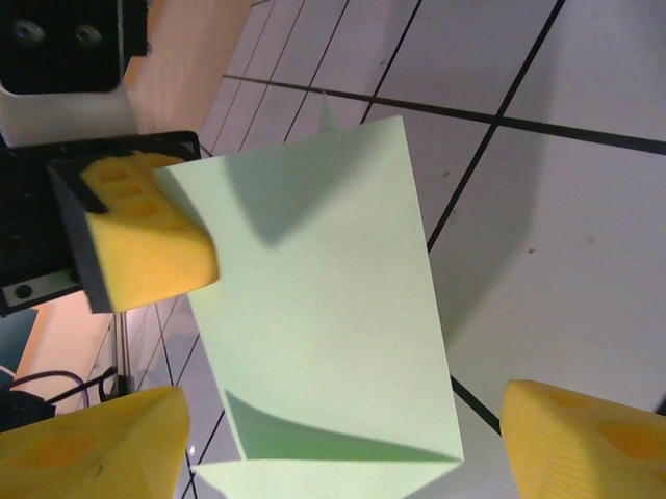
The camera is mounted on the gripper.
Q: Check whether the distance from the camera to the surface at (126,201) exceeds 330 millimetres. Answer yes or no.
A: No.
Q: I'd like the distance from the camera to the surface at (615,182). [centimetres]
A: 12.8
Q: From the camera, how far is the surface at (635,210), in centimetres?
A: 12.2
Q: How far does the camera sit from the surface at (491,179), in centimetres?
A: 16.6
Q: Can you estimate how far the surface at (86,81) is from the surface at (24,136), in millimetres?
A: 31
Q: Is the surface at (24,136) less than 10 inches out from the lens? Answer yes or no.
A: Yes.
